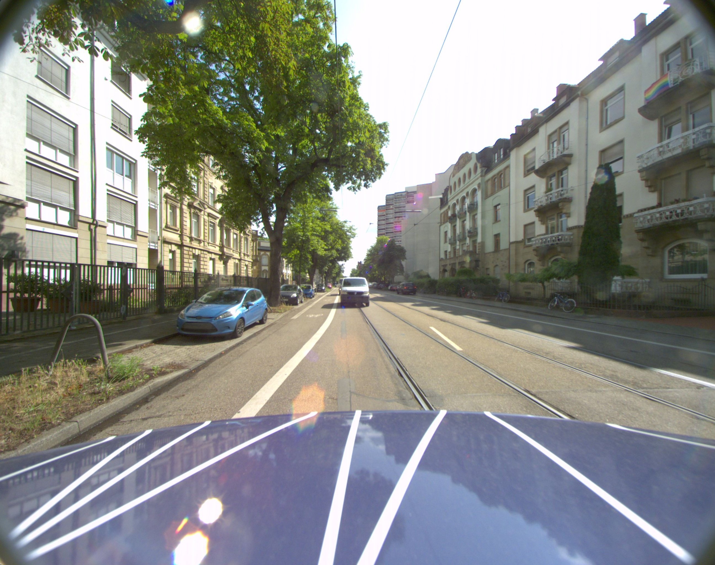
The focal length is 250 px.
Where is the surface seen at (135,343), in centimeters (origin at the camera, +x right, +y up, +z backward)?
(-592, -153, -665)

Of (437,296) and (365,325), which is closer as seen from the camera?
(365,325)

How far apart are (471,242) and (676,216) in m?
21.7

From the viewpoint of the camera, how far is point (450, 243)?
4020cm

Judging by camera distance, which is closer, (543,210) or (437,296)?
(543,210)

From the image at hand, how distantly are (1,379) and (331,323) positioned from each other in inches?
312

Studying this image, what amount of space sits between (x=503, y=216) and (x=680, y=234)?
631 inches

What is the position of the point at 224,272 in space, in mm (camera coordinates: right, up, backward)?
(-16172, 1501, -30309)

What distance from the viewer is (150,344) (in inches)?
260

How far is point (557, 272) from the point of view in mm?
14808

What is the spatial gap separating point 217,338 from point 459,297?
76.8 feet

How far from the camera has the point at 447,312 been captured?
45.1 feet

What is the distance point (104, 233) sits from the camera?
14.6m

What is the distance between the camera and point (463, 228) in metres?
37.5

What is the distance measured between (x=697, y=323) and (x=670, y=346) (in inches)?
222

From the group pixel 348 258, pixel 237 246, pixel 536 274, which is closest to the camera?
pixel 536 274

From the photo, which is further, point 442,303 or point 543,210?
point 543,210

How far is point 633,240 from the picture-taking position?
620 inches

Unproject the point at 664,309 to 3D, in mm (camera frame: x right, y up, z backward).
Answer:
(14375, -1148, -11804)

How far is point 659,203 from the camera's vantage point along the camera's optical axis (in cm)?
1412

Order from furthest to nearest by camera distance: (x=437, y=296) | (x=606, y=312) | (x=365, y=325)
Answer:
(x=437, y=296) → (x=606, y=312) → (x=365, y=325)

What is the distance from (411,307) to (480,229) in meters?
21.4

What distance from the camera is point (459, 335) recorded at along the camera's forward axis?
310 inches
